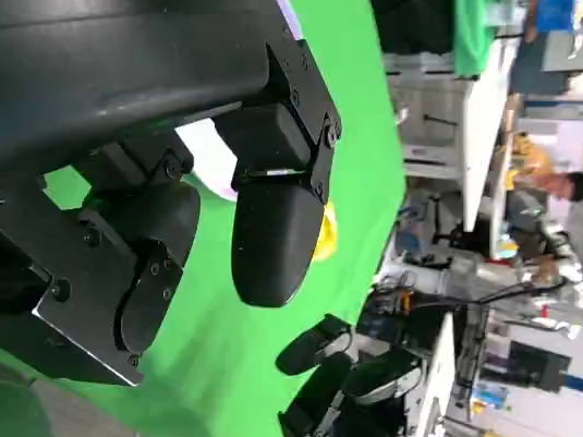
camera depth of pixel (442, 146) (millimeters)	1309
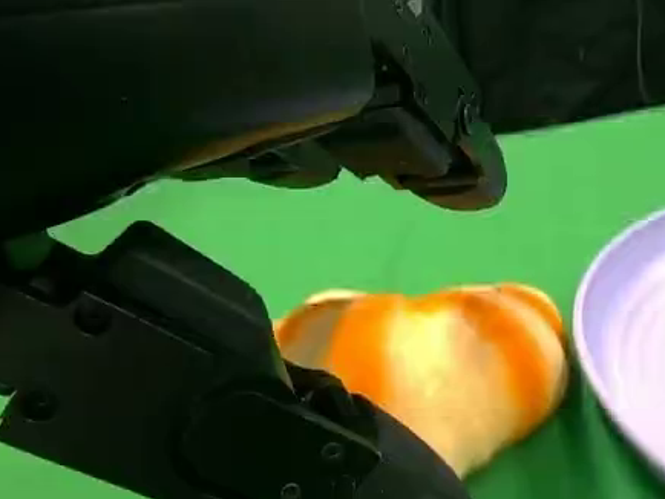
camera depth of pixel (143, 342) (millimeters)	84
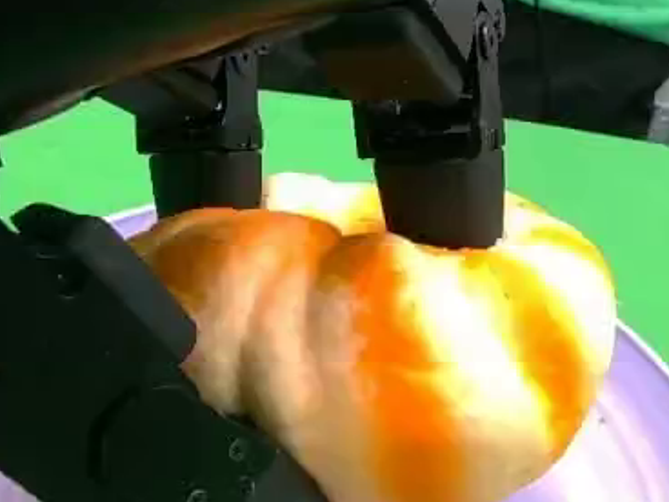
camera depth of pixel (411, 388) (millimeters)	109
